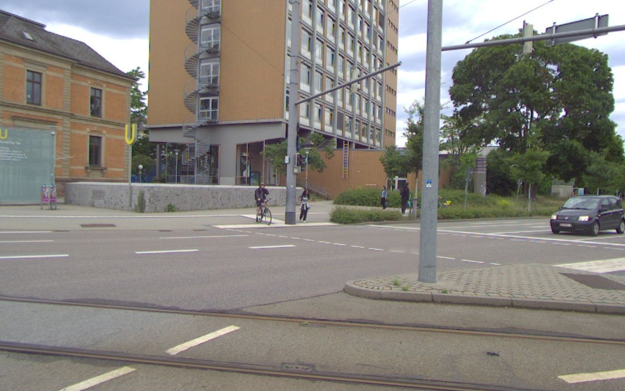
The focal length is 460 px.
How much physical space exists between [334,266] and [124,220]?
483 inches

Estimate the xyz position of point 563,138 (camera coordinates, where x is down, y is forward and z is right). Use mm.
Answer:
(-5444, 46852, 25087)

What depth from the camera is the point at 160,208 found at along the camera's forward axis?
23266 mm

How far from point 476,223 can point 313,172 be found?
89.0ft

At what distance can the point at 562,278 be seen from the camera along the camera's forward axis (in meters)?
7.46

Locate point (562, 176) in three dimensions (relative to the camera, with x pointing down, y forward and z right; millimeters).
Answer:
(-2162, 55546, 29594)

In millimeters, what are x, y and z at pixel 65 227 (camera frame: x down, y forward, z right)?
(1021, 15019, -8343)

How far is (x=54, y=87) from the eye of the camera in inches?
1376

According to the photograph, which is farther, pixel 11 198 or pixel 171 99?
pixel 171 99

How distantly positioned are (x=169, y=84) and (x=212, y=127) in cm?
764

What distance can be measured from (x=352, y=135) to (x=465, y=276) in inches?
2263

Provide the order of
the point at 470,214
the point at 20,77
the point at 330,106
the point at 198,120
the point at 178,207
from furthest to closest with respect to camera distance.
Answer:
the point at 330,106 → the point at 198,120 → the point at 20,77 → the point at 470,214 → the point at 178,207

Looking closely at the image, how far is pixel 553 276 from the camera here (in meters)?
7.61

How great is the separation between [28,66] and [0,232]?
85.5 feet

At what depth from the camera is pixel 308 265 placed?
350 inches

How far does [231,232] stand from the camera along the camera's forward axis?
1495 centimetres

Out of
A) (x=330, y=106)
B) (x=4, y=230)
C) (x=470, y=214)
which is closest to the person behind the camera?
(x=4, y=230)

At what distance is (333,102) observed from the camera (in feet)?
189

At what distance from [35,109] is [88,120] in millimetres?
5345

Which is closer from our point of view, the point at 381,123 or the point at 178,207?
the point at 178,207

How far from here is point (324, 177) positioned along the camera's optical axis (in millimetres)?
47657

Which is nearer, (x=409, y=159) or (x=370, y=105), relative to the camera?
(x=409, y=159)

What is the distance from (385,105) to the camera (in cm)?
7875
